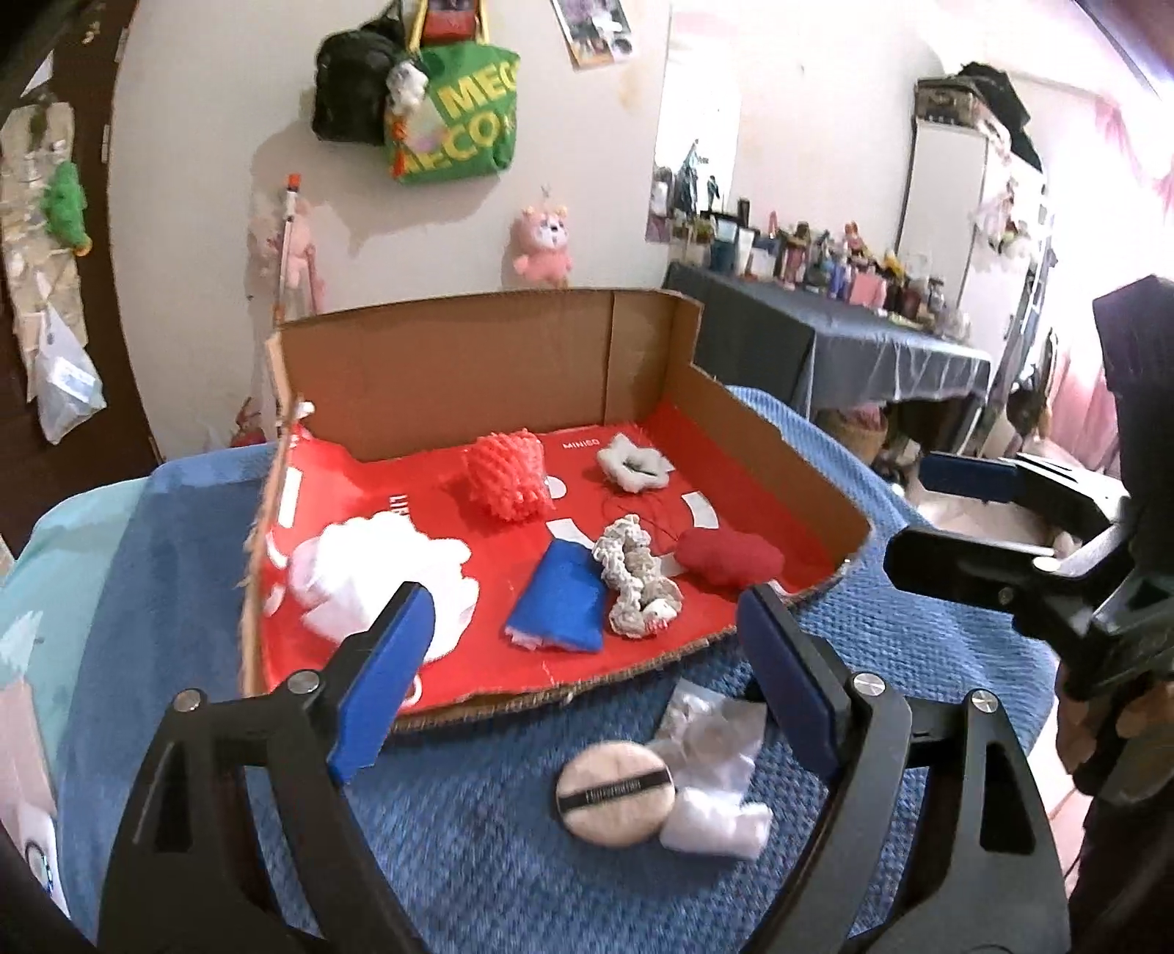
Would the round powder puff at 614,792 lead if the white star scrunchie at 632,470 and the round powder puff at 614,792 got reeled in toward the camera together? yes
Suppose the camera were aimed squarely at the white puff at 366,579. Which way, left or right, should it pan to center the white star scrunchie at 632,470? right
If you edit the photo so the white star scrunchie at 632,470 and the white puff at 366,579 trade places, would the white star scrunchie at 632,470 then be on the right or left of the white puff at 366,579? left
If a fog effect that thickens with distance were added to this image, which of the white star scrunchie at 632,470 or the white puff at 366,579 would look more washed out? the white star scrunchie
